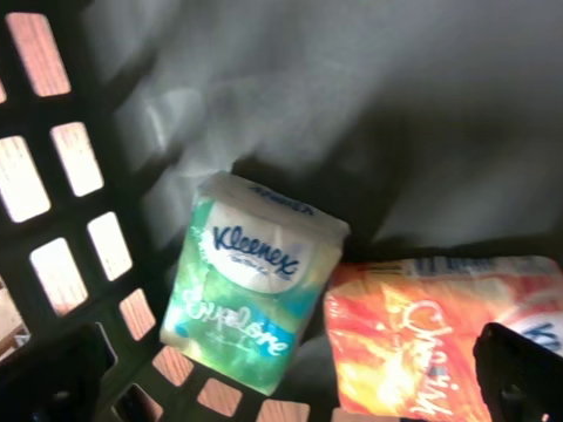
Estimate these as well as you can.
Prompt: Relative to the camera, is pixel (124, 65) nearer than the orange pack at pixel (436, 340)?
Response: no

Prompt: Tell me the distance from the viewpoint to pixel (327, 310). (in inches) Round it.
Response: 5 in

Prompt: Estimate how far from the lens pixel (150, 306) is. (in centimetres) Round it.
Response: 17 cm

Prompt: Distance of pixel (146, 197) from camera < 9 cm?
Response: no

